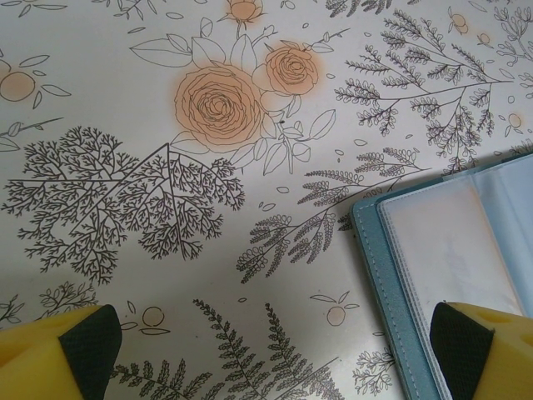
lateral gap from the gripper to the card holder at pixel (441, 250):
7.6cm right
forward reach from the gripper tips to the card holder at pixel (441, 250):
5.2cm
